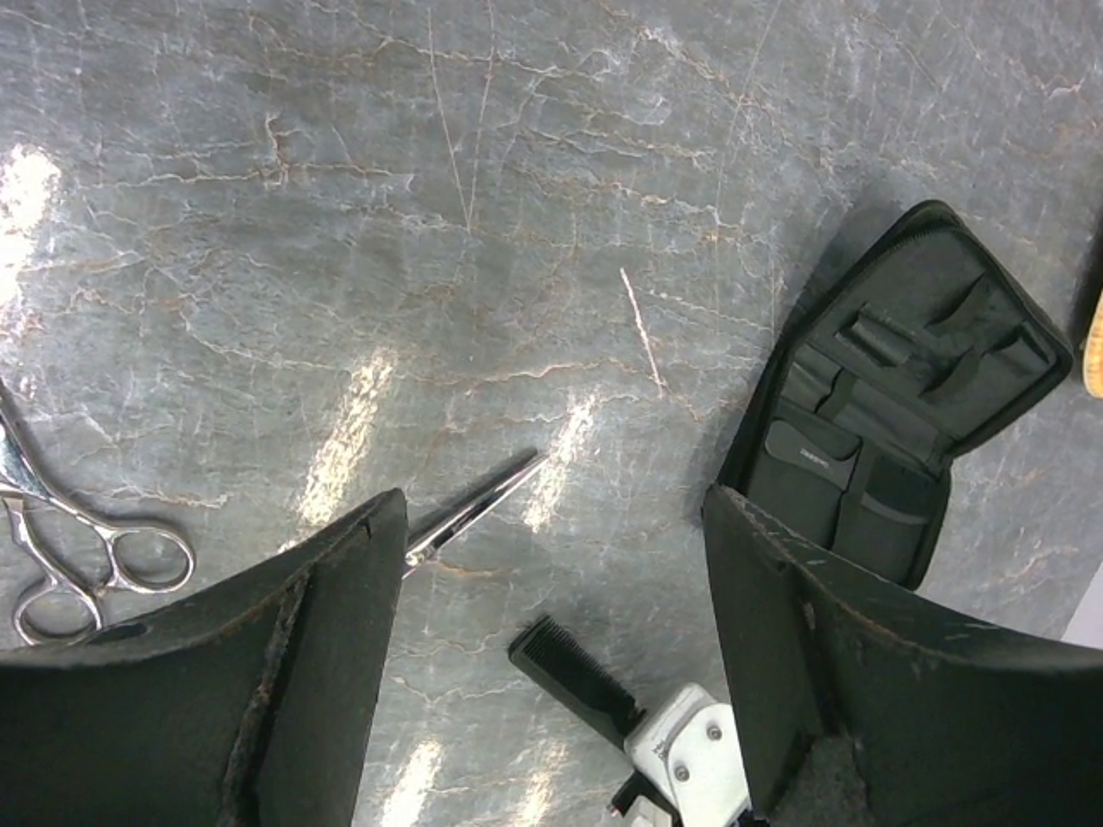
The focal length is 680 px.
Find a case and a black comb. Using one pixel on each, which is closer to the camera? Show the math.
Case: at (924, 352), depth ≈ 39.6 cm
Black comb: at (545, 653), depth ≈ 34.3 cm
Depths: 34.3 < 39.6
Closer: black comb
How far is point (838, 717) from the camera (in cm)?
7.7
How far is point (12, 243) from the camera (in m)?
0.191
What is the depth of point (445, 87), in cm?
23.8
